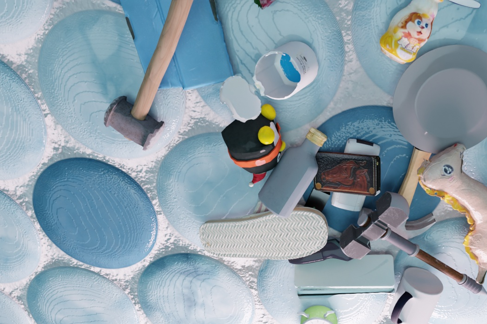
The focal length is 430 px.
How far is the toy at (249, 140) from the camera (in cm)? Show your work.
Endpoints: (233, 120), (263, 178)
Actual span ≈ 11.3 cm
Span in the image = √((263 − 233)² + (178 − 120)²) = 65 px
Distance from the camera = focal length × actual span ÷ span in the image = 430 × 11.3 ÷ 65 = 74.8 cm
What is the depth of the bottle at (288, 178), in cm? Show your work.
Endpoints: (321, 132), (270, 211)
Actual span ≈ 16.7 cm
Span in the image = √((321 − 270)² + (211 − 132)²) = 94 px
Distance from the camera = focal length × actual span ÷ span in the image = 430 × 16.7 ÷ 94 = 76.4 cm
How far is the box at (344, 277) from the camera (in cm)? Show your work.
Endpoints: (294, 276), (394, 273)
Actual span ≈ 20.3 cm
Span in the image = √((394 − 294)² + (276 − 273)²) = 100 px
Distance from the camera = focal length × actual span ÷ span in the image = 430 × 20.3 ÷ 100 = 87.3 cm
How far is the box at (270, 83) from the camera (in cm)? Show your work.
Endpoints: (228, 107), (314, 51)
Actual span ≈ 15.9 cm
Span in the image = √((314 − 228)² + (107 − 51)²) = 103 px
Distance from the camera = focal length × actual span ÷ span in the image = 430 × 15.9 ÷ 103 = 66.4 cm
